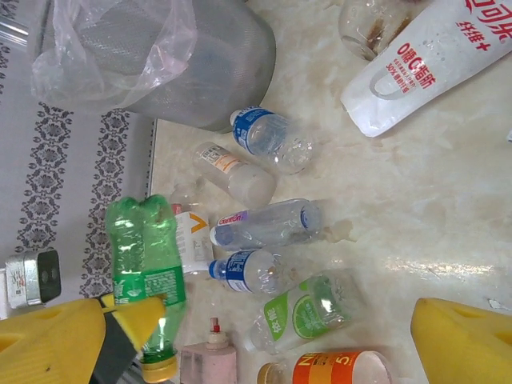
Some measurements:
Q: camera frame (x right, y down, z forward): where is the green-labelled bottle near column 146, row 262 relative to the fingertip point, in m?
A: -0.092, 0.021, 0.170
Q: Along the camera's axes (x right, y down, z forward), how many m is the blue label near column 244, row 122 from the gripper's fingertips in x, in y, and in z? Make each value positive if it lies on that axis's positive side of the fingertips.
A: -0.017, -0.136, 0.338
